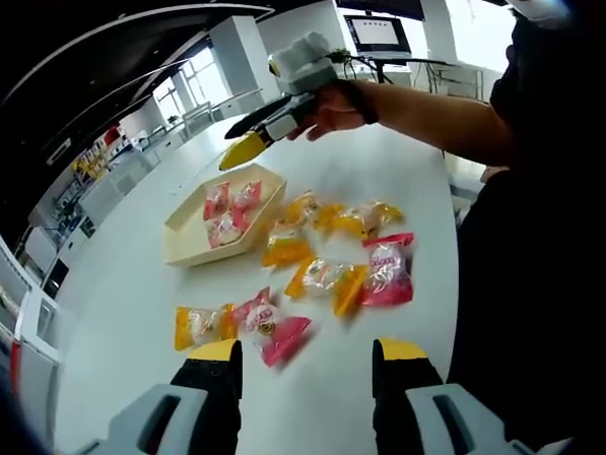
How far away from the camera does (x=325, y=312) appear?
171mm

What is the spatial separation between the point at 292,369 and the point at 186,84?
5806 millimetres

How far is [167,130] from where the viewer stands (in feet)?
9.244

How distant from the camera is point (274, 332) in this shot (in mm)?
151

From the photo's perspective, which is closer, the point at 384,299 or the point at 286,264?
the point at 384,299

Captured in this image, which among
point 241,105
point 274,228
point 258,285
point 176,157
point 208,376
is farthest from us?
point 241,105

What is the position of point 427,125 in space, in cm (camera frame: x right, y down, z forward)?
(17.8, -14.9, 24.4)

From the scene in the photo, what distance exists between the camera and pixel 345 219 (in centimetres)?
22.0

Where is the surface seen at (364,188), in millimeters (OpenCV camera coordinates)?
(84, -53, 279)

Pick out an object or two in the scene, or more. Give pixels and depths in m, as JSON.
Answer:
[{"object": "bowl", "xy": [184, 243], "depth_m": 0.291}]

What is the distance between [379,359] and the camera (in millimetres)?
84

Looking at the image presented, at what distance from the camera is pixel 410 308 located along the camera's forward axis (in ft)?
0.496

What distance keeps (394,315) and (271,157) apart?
15.26 inches

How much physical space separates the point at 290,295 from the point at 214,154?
0.567 metres

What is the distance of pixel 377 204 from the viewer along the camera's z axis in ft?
0.736

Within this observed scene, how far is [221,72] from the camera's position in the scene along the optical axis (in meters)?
3.275

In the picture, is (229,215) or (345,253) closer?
(345,253)

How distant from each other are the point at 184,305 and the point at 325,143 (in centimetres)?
38.5
